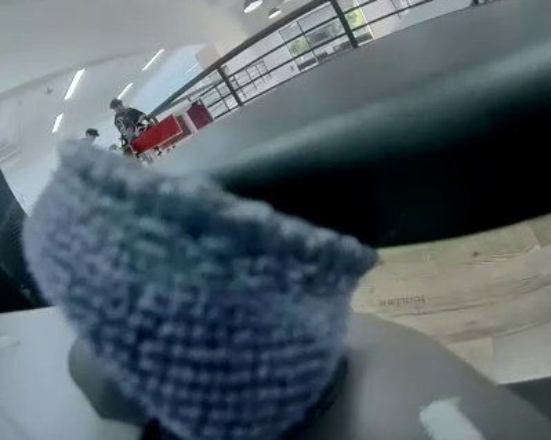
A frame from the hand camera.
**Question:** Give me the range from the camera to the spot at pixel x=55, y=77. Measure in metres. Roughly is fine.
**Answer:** The camera is 1.2 m from the spot at pixel x=55, y=77.

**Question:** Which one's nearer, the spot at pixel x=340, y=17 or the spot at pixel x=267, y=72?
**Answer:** Closer: the spot at pixel x=340, y=17

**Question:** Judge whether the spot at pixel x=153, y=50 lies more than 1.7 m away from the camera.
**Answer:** Yes

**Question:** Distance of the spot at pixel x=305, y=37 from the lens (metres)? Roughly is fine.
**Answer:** Looks like 1.8 m.

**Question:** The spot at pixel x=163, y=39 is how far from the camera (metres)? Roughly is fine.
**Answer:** The depth is 2.4 m.

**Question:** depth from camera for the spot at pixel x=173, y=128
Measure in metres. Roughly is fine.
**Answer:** 1.9 m, roughly.

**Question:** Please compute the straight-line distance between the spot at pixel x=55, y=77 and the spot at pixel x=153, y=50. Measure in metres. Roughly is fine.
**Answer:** It's about 1.8 m.

